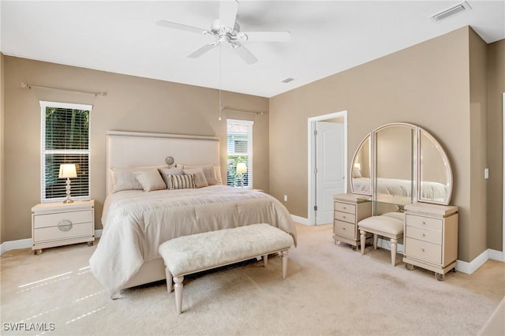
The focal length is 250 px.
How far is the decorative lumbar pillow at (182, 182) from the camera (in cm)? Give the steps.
Edges: (170, 182), (194, 181)
Actual size ≈ 38.7 cm
Apparent size = √((194 - 170)² + (182 - 181)²) = 24 px
Distance = focal length × actual size / apparent size = 250 × 38.7 / 24 = 403.1 cm
